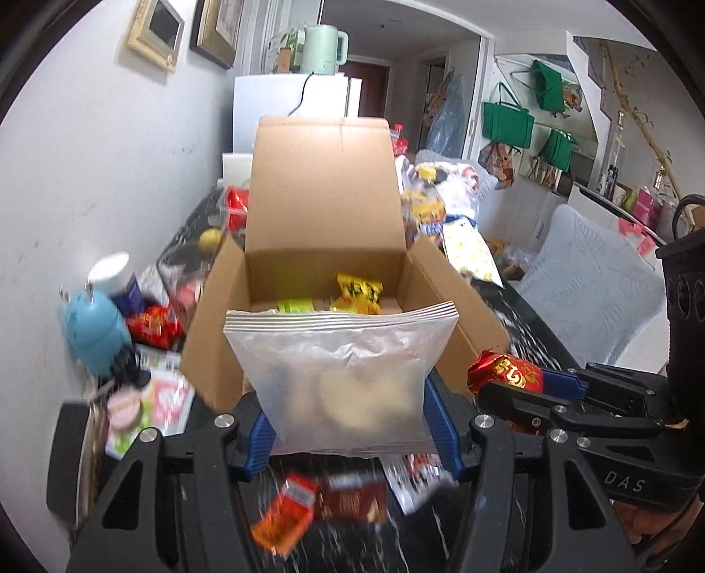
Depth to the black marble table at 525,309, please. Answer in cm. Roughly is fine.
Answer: 46 cm.
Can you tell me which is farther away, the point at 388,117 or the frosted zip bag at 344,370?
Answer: I'd go with the point at 388,117.
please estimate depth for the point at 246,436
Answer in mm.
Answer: It's 70 mm away.
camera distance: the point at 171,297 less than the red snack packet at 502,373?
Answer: No
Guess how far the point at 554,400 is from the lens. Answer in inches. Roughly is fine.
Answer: Its depth is about 4 in.
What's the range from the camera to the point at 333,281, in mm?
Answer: Approximately 401 mm.
